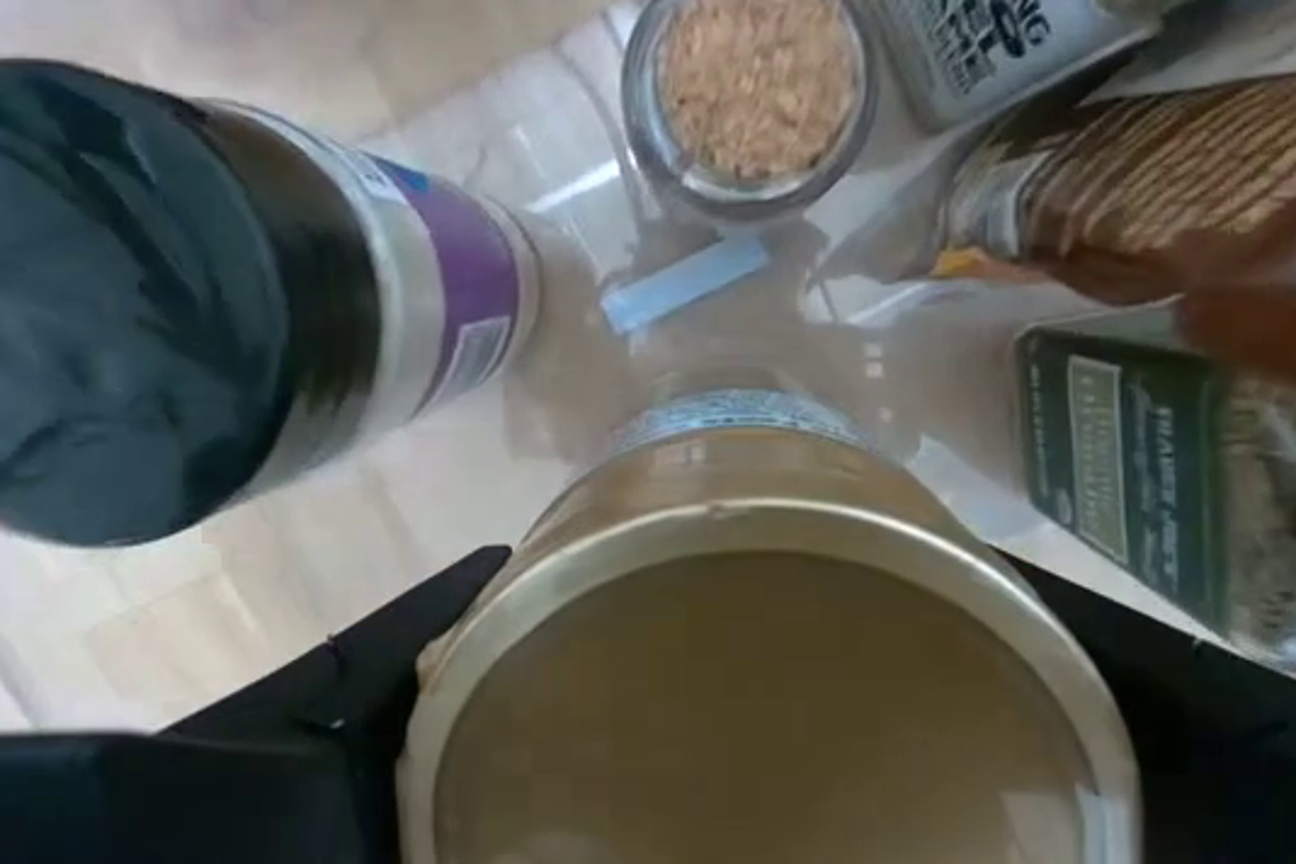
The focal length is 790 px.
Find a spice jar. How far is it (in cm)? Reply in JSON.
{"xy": [731, 69], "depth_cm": 11.3}
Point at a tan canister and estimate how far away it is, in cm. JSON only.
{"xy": [758, 683], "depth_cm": 5.7}
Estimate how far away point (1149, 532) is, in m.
0.120
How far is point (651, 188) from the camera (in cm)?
17.5
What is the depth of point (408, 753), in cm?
6.7
